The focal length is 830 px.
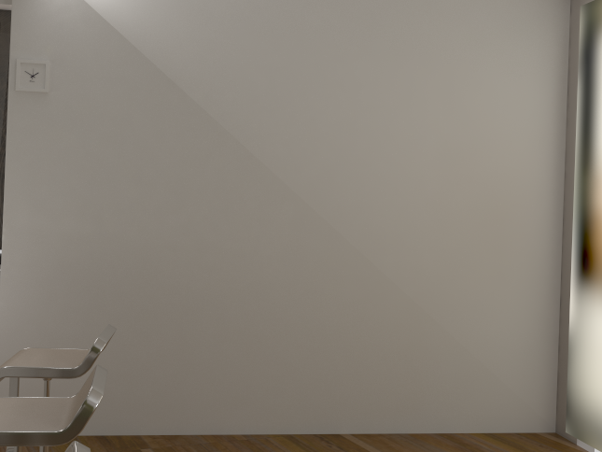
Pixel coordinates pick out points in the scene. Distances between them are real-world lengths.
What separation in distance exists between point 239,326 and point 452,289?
1342 millimetres

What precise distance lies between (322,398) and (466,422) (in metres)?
0.93

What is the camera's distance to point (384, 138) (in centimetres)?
507

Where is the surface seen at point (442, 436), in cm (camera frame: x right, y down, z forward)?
(86, 128, 515)

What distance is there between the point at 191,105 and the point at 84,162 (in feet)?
2.32

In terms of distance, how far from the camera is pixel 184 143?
15.8 ft

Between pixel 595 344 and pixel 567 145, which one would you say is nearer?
pixel 595 344

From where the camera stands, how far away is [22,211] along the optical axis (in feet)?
15.3

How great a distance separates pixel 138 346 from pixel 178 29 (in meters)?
1.87

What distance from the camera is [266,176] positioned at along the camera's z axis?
4.93 meters

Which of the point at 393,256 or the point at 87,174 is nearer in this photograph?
the point at 87,174

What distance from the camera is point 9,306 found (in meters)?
4.67

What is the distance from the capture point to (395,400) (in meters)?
5.15

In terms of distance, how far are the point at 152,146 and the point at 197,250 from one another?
668 mm

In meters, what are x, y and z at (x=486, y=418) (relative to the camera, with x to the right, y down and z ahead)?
(1.15, 1.20, 5.27)

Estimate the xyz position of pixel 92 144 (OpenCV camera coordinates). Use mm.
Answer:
(-1204, -472, 4724)

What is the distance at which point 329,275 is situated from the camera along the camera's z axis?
504cm

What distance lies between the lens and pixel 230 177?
4892mm

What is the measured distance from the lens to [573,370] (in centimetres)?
513

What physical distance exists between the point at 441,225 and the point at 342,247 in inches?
25.5

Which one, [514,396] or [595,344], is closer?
[595,344]
